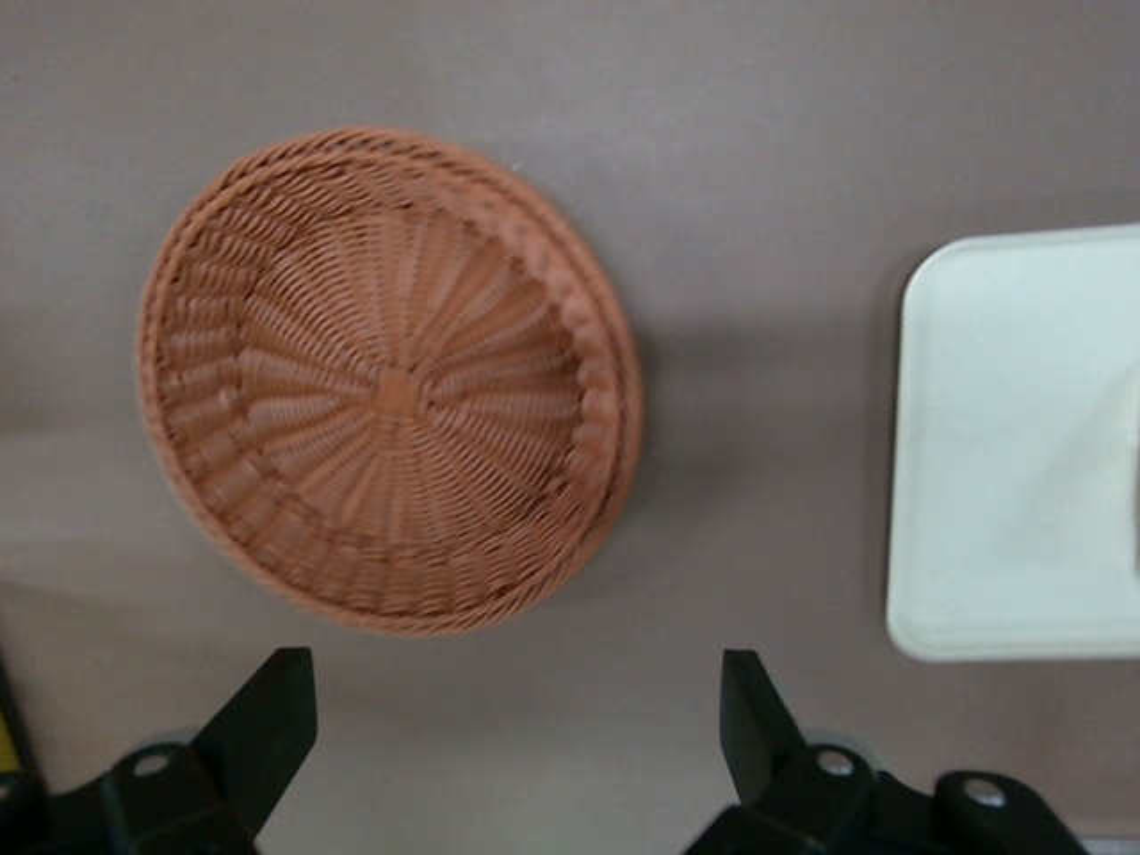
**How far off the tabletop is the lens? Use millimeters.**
418 millimetres.

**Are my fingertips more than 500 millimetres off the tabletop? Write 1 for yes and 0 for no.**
0.

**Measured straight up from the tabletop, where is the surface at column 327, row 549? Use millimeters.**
25 millimetres.

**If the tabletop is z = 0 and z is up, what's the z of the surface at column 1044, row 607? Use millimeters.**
0 millimetres.

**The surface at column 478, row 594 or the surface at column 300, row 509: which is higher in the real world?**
The surface at column 478, row 594.

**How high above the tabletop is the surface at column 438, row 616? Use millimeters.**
52 millimetres.

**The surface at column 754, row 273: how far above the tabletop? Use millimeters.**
0 millimetres.

